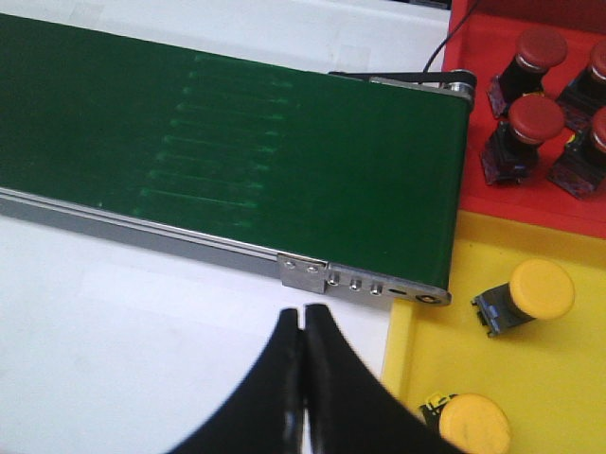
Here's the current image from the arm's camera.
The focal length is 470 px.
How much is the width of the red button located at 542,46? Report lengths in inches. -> About 1.4 in, judging by the image.
